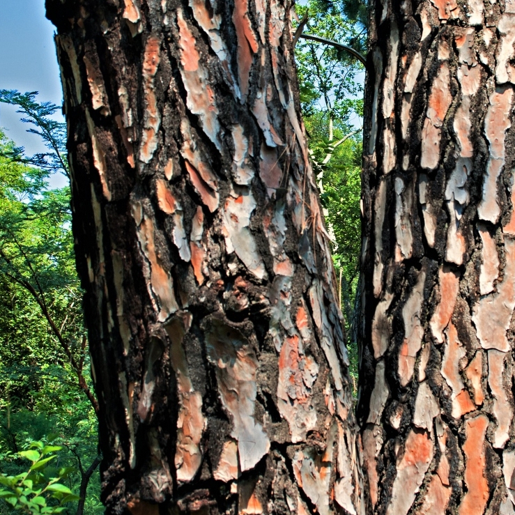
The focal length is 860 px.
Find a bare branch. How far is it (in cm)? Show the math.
Location: (335, 45)
Endpoints: (296, 31), (366, 59)
Apparent size = sqrt((366 - 296)^2 + (59 - 31)^2) = 75 px
True size: about 17.9 cm
Distance from the camera = focal length * true size / apparent size = 860 * 17.9 / 75 = 205.3 cm
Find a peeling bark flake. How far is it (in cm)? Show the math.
Location: (239, 392)
Endpoints: (221, 327), (255, 464)
Apparent size = sqrt((255 - 221)^2 + (464 - 327)^2) = 141 px
True size: about 21.2 cm
Distance from the camera = focal length * true size / apparent size = 860 * 21.2 / 141 = 129.3 cm
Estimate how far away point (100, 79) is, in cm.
135.0
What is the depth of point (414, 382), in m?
1.538
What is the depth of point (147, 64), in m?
1.345
